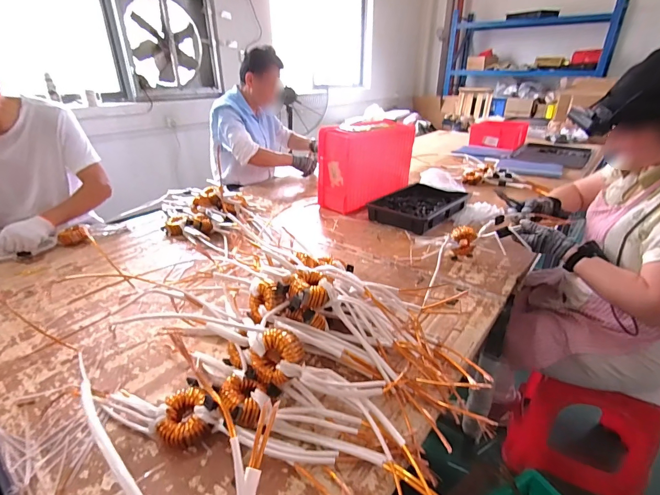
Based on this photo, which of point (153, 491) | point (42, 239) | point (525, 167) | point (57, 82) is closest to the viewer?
point (153, 491)

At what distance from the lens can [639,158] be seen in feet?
2.493

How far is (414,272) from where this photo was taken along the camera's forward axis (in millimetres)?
913

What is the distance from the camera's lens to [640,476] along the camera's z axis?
39.31 inches

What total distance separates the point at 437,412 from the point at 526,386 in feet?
3.097

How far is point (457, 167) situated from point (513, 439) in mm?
1226

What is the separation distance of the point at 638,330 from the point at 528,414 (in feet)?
1.550

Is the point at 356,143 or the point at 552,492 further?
the point at 356,143

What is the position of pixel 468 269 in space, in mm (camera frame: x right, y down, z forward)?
(367, 57, 943)

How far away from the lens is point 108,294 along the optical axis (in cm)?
85.4

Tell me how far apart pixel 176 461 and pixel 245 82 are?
1.455 meters

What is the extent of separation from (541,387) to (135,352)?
1.115 m

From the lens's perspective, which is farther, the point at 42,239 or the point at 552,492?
the point at 42,239

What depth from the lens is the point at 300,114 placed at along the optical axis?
276.9 centimetres

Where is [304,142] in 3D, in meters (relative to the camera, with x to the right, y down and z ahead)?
(-0.132, -0.541, 1.836)

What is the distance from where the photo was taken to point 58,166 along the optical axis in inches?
45.20

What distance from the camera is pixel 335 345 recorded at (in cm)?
57.7

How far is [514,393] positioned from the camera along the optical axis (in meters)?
1.206

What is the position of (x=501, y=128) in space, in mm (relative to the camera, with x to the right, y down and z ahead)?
(1074, -748, 2233)

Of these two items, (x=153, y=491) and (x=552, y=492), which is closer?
(x=153, y=491)

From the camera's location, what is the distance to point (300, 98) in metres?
2.690

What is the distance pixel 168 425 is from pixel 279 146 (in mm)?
1556

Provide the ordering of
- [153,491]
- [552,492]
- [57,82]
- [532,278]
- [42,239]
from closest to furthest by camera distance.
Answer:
[153,491]
[552,492]
[42,239]
[532,278]
[57,82]
